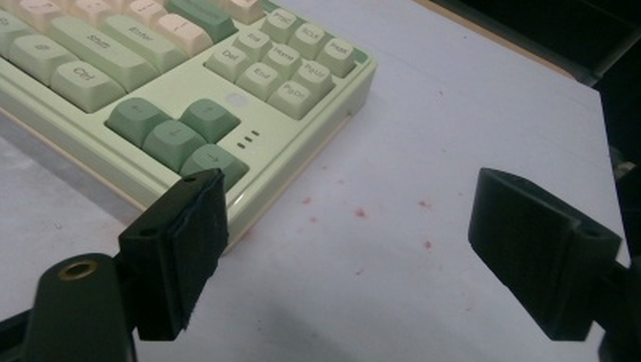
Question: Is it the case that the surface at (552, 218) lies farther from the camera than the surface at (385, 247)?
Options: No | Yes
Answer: No

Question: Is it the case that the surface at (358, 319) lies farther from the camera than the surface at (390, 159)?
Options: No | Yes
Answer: No

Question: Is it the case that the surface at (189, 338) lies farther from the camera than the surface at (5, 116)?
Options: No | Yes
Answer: No

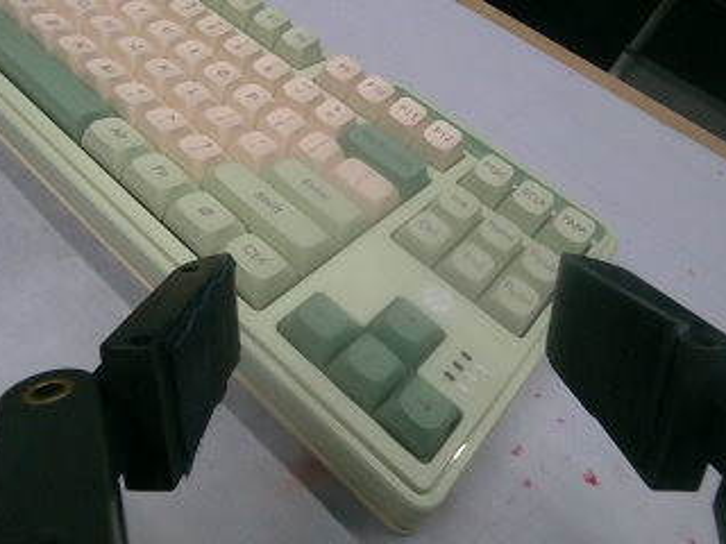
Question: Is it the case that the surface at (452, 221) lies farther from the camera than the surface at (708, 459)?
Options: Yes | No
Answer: Yes

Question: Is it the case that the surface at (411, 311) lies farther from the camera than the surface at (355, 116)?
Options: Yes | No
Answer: No

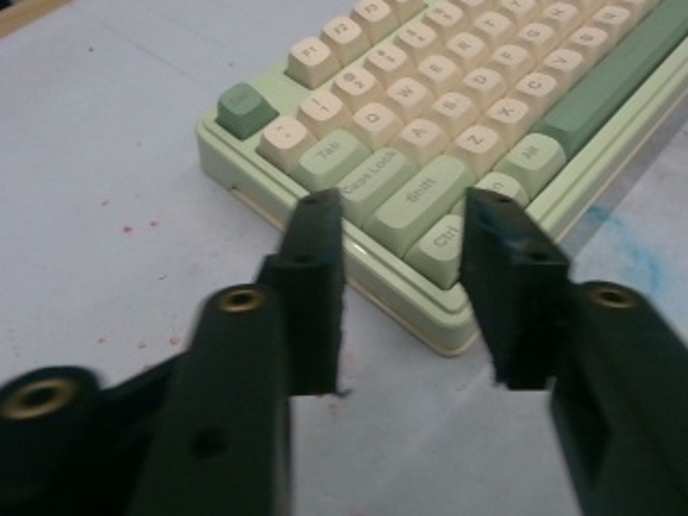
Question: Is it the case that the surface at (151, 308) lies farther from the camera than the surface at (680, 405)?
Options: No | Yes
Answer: Yes

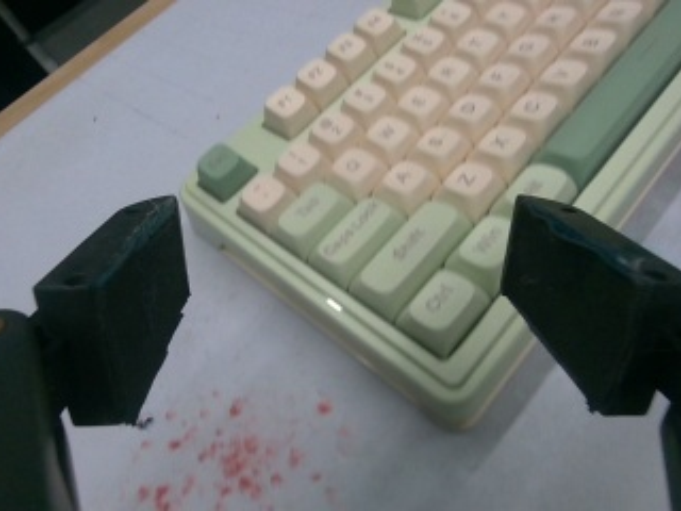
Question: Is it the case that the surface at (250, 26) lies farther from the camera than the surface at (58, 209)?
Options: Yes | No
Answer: Yes

